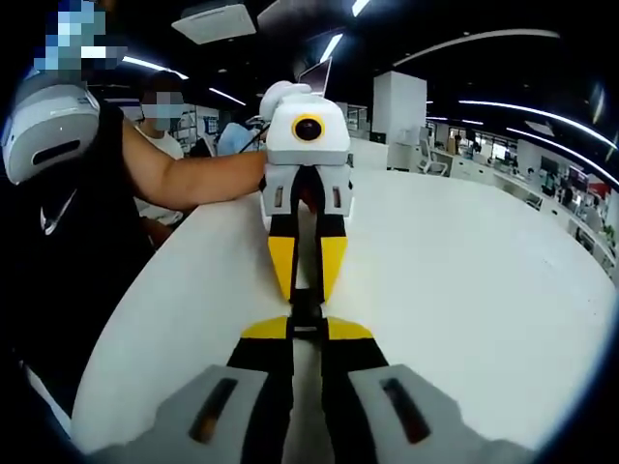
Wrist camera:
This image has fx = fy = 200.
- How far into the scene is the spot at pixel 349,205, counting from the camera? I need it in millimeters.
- 175 millimeters
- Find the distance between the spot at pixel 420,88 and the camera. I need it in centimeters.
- 339.0 centimeters
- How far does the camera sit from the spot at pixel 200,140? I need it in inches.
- 52.4 inches
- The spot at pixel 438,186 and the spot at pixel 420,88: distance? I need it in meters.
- 4.882 meters
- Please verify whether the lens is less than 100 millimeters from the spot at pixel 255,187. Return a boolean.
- false
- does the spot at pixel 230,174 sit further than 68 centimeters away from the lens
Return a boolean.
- false
